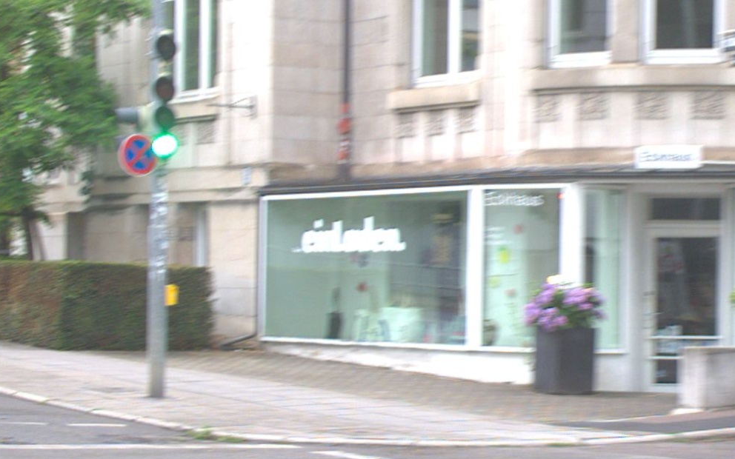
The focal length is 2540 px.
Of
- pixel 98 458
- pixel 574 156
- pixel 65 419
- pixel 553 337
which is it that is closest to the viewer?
pixel 98 458

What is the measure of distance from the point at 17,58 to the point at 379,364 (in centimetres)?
763

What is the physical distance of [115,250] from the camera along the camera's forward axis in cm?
3708

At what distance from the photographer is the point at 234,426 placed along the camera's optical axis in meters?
23.1

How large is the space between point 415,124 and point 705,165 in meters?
5.98

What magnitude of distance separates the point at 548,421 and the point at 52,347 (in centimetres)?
1046

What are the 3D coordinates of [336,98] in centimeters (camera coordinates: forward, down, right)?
(3304, -169, -40)

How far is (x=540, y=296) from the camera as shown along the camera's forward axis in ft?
94.0

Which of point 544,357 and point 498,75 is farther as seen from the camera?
point 498,75

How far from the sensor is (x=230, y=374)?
29.8 meters

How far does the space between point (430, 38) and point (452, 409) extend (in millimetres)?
7948

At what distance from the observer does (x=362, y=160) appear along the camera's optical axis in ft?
108

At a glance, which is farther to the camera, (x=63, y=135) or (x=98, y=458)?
(x=63, y=135)

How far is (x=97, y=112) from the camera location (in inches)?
1404

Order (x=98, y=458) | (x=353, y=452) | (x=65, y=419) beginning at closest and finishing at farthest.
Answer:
(x=98, y=458)
(x=353, y=452)
(x=65, y=419)

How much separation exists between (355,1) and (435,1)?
1374mm

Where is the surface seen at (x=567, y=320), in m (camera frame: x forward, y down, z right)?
(26.65, 0.95, 2.11)

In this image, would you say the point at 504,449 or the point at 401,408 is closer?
the point at 504,449

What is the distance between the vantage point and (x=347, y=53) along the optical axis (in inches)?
1302

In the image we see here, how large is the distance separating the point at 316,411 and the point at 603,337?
3.73m

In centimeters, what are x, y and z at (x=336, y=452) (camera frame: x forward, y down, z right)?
(2095, 183, -26)

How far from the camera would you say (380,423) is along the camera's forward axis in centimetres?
2366

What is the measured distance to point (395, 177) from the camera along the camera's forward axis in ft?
107
